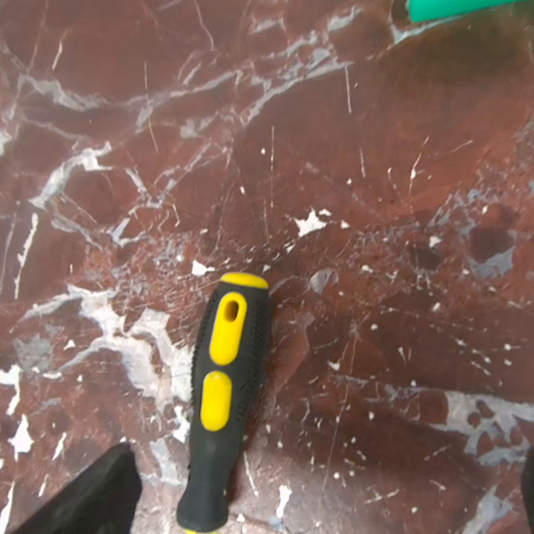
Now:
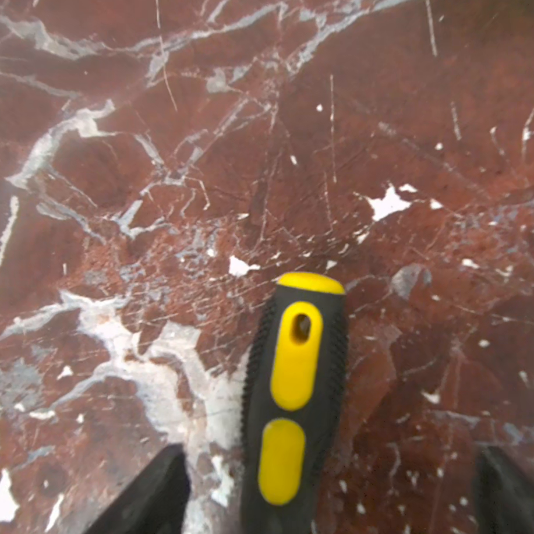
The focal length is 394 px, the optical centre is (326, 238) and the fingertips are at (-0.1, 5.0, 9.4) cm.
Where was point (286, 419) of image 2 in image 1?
[219, 372]
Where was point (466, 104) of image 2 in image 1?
[370, 150]
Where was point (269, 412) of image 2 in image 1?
[208, 367]
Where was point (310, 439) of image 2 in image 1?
[235, 385]
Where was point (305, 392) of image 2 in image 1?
[232, 353]
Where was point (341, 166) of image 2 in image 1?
[277, 195]
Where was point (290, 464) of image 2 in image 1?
[222, 403]
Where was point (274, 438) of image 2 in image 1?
[211, 385]
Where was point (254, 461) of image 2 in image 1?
[199, 402]
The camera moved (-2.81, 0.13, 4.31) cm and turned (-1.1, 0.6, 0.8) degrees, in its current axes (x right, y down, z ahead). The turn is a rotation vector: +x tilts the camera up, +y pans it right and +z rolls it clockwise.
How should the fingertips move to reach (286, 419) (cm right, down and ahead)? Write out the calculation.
Same point in image 1: (219, 372)
Lens distortion: small
Without the rotation = (219, 372) rotated by (1.1, -0.6, -0.8) degrees = (217, 365)
Parallax in x = 217 - 286 = -69 px
Pixels from centre = 217 - 326 = -109 px
Depth = (focal length * move right - pixels from centre * move ahead) / parallax = (394 * (-2.81) - (-109) * 4.31) / (-69) = (-1107.14 - (-469.79)) / (-69) = -637.35 / (-69) = 9.2 cm
Right of the camera ≈ -0.9 cm
Down from the camera ≈ 4.0 cm
Offset = (right, down, depth) - fingertips = (-0.9, 4.0, 9.2) - (-0.1, 5.0, 9.4) = (-0.8, -1.0, -0.2) cm
If I closed now, would that point be between the fingertips? yes
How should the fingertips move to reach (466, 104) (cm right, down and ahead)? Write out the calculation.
Same point in image 1: (370, 150)
Lens distortion: small
Without the rotation = (370, 150) rotated by (1.1, -0.6, -0.8) degrees = (365, 142)
Parallax in x = 365 - 466 = -101 px
Pixels from centre = 365 - 326 = 39 px
Depth = (focal length * move right - pixels from centre * move ahead) / parallax = (394 * (-2.81) - 39 * 4.31) / (-101) = (-1107.14 - 168.09) / (-101) = -1275.23 / (-101) = 12.6 cm
Right of the camera ≈ 4.5 cm
Down from the camera ≈ -4.1 cm
Offset = (right, down, depth) - fingertips = (4.5, -4.1, 12.6) - (-0.1, 5.0, 9.4) = (4.6, -9.1, 3.2) cm
If I closed now, would that point be between the fingertips? no
